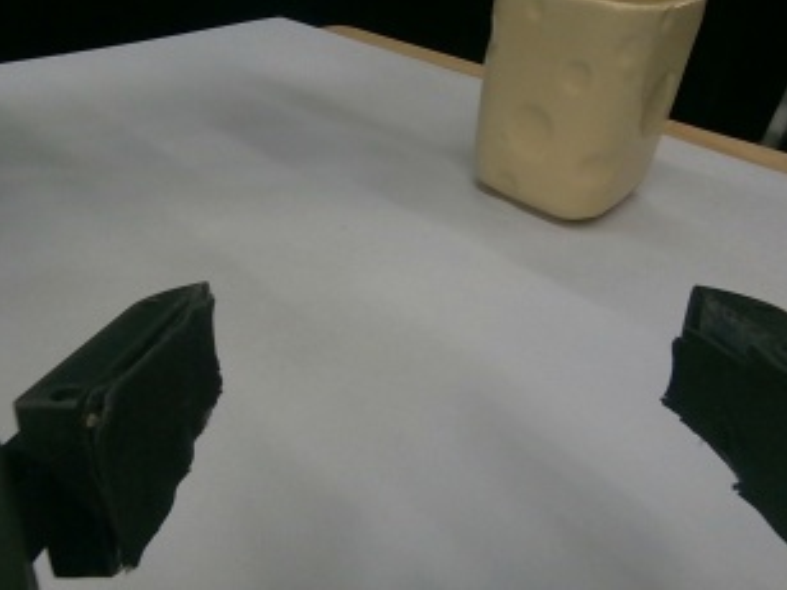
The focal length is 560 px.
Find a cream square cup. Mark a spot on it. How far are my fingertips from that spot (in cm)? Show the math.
Where the fingertips would meet: at (431, 315), depth ≈ 11.2 cm
Cream square cup: at (594, 34), depth ≈ 24.3 cm
Ahead = object depth - fingertip depth = 24.3 - 11.2 = 13.1 cm
Right of the fingertips ≈ 8.2 cm
Down from the fingertips ≈ -11.6 cm
Total distance = sqrt(ahead^2 + right^2 + down^2) = sqrt(13.1^2 + 8.2^2 + (-11.6)^2) = 19.3 cm
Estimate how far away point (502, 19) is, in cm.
26.9
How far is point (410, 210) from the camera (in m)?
0.31
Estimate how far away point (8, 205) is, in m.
0.30
